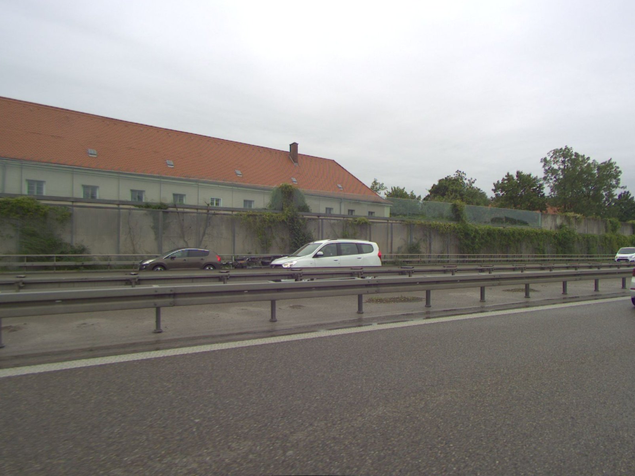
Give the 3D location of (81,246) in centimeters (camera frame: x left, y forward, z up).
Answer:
(1415, 2327, -50)

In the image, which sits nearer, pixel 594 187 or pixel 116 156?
pixel 116 156

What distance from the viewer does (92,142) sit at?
99.0 ft

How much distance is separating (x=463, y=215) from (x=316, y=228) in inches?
710

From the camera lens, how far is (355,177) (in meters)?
48.4

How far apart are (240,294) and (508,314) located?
535 centimetres

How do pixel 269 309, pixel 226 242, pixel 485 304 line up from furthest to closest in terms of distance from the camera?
pixel 226 242 → pixel 485 304 → pixel 269 309

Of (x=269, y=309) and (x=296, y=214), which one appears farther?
(x=296, y=214)

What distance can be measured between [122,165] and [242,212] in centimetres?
1028

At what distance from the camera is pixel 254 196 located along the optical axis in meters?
36.5

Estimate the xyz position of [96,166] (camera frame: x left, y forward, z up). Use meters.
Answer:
(15.99, 28.09, 5.00)

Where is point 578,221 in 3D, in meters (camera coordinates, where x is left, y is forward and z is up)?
(-37.06, 55.84, 2.22)

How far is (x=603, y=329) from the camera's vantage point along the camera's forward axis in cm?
682

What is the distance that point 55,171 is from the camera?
26.9 metres

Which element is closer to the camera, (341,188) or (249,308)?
(249,308)

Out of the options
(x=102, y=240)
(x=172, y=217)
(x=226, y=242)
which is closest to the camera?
(x=102, y=240)

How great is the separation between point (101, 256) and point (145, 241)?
2.70 metres

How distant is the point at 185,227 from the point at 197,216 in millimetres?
1099

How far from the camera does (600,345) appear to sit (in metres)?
5.66

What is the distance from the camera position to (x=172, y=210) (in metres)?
26.5

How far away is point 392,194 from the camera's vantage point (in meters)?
67.9

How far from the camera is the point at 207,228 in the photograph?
27.7m

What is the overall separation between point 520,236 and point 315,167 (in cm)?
2547
